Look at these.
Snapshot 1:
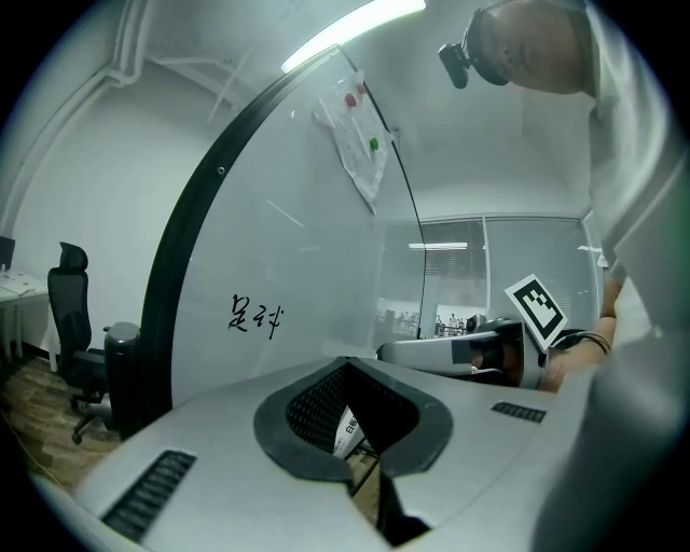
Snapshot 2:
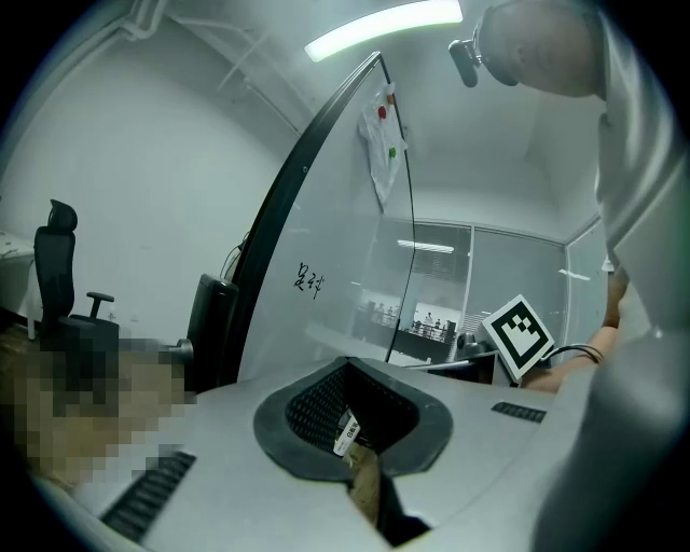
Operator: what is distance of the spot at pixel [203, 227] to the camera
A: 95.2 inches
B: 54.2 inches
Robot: B
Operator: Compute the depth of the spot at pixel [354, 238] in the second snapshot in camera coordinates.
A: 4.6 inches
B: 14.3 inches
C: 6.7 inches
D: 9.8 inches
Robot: D
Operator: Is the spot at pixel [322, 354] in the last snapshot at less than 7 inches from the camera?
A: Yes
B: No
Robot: B
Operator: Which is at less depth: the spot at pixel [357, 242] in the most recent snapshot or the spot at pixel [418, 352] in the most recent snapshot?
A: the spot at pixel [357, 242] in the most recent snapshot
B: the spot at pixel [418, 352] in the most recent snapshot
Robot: A
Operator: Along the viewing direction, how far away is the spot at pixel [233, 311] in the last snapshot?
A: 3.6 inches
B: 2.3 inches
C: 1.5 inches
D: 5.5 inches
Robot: A
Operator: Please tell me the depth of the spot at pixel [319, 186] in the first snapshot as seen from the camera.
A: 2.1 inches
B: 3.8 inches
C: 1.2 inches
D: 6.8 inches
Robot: D
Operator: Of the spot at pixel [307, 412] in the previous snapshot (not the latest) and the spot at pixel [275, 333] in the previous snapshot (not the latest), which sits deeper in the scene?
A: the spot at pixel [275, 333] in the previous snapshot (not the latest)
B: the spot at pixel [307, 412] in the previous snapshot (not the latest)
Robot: A
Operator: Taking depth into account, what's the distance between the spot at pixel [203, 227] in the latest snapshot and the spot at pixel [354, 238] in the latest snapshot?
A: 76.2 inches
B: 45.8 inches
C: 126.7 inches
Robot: A
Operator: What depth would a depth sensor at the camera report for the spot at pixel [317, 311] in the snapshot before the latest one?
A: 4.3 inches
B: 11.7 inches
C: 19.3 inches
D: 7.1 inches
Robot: D
